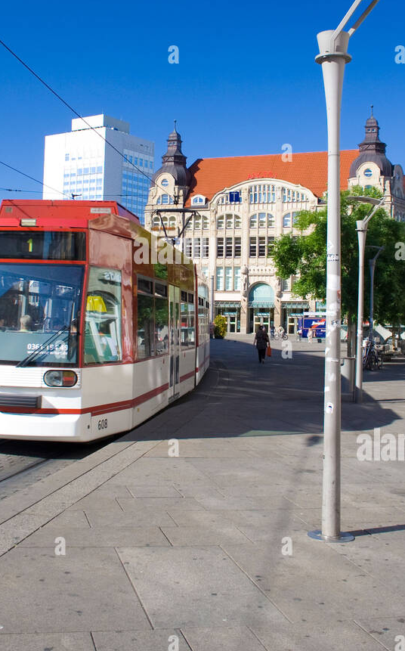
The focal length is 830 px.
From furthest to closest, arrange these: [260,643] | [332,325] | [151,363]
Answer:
[151,363] → [332,325] → [260,643]

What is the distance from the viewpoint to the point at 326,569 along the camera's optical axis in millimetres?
5764

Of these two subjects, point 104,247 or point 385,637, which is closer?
point 385,637

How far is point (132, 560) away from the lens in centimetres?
583

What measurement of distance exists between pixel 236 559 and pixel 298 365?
2915 centimetres

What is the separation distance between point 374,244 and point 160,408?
2375cm

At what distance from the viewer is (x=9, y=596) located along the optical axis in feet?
16.4

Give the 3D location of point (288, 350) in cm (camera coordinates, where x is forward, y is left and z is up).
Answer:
(4539, -468, -135)

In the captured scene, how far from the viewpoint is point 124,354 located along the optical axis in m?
11.2

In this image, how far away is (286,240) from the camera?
36951 millimetres

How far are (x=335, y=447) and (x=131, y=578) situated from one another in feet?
6.50

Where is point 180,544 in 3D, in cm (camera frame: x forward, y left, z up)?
(628, 17, -164)

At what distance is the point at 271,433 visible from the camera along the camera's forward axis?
12719 mm

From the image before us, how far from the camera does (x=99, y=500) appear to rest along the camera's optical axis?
7660 millimetres

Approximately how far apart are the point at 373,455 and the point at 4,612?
270 inches

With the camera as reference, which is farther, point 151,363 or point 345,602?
point 151,363

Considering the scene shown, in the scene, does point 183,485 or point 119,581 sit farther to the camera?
point 183,485

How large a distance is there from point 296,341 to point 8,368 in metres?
65.8

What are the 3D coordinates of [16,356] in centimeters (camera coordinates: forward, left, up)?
(1014, 230, -38)

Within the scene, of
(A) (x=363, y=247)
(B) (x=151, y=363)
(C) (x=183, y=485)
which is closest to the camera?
(C) (x=183, y=485)

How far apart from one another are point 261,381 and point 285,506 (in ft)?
55.9

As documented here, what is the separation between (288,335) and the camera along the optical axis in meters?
74.9

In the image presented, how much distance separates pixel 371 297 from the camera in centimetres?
3152
